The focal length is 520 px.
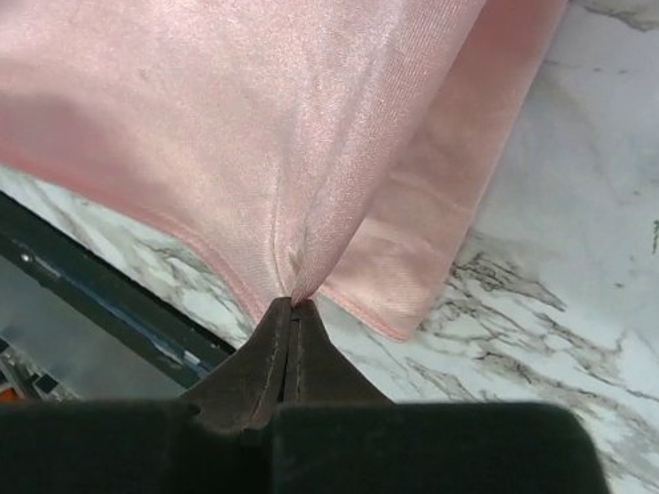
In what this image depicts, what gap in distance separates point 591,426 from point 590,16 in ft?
0.604

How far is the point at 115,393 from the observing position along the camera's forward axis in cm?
69.7

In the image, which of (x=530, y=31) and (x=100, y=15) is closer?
(x=530, y=31)

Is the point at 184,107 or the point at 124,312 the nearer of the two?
the point at 184,107

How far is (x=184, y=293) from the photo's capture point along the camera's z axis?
38.0 centimetres

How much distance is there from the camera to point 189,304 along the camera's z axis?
0.386 meters

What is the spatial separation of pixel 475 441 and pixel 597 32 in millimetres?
140

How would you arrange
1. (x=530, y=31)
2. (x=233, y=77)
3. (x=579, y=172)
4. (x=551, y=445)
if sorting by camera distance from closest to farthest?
(x=551, y=445) → (x=530, y=31) → (x=579, y=172) → (x=233, y=77)

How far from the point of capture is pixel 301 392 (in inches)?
3.25

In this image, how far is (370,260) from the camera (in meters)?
0.239

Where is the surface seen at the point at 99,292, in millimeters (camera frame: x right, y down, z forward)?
(-214, 42, 479)

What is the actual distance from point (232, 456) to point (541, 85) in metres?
0.145

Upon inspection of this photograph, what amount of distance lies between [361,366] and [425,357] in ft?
0.172

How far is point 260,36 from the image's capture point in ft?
0.583

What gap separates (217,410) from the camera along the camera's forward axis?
0.073m

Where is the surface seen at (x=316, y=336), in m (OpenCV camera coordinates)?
(-0.003, 0.019, 0.112)

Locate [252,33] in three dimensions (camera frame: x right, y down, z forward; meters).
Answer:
(-0.027, -0.074, 0.179)

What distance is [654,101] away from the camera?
14.2 cm

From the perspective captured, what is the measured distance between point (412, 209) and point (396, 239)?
1.9 centimetres

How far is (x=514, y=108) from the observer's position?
16.2 centimetres

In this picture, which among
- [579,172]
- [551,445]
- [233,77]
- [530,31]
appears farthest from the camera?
[233,77]

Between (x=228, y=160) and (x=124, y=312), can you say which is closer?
(x=228, y=160)

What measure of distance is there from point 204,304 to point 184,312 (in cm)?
3.8
